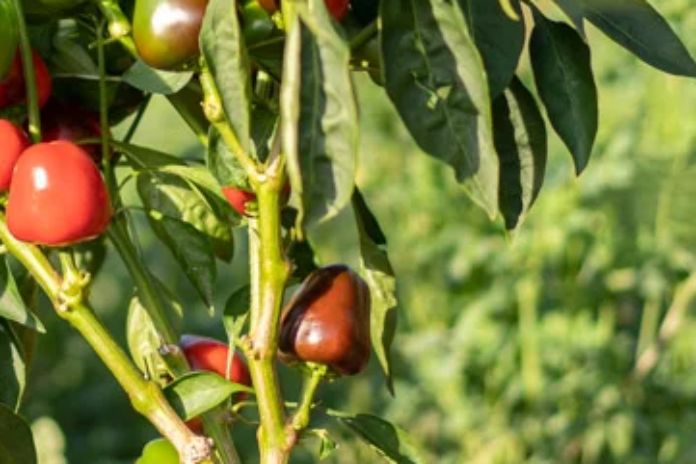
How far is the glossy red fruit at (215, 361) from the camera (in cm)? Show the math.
Endpoints: (179, 347), (248, 369)
Real span: about 2.8 cm
Span in the image = sqrt((248 - 179)^2 + (369 - 347)^2) = 72 px
Focal length: about 6300 px
Depth = focal length * real span / span in the image = 6300 * 2.8 / 72 = 245.0 cm
